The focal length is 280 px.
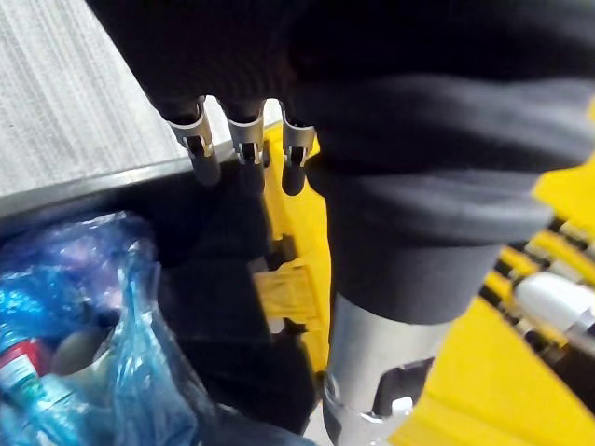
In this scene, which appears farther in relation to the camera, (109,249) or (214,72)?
(109,249)

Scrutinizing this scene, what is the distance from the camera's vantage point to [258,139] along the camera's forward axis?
17.1 cm

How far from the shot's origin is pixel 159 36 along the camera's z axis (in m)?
0.065

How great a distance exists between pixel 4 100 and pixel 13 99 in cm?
1.2

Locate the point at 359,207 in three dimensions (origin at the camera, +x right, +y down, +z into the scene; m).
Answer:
(0.015, -0.004, 0.068)

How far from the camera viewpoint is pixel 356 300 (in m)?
0.088

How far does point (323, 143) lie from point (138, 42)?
0.049m

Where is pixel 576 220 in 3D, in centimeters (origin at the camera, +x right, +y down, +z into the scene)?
(20.2, -0.2, 19.7)

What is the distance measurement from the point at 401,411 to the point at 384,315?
53mm

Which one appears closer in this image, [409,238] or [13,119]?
[409,238]

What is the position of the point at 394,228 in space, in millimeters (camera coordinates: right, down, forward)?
(23, 1, 66)

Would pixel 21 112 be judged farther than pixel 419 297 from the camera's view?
Yes

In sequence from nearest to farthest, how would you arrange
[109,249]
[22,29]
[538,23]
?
[538,23] < [109,249] < [22,29]

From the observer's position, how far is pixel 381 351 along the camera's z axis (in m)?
0.091

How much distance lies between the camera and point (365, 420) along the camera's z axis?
0.116 m

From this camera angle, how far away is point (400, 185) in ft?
0.204

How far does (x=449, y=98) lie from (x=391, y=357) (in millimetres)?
79

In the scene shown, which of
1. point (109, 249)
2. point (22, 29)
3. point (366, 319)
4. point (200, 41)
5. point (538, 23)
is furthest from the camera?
point (22, 29)

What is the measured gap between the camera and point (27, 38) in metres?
0.449

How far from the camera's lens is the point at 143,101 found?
59.4cm

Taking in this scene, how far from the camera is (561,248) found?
20.1cm

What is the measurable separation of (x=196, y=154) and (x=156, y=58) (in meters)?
0.092

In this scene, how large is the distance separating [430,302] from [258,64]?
7.7 centimetres
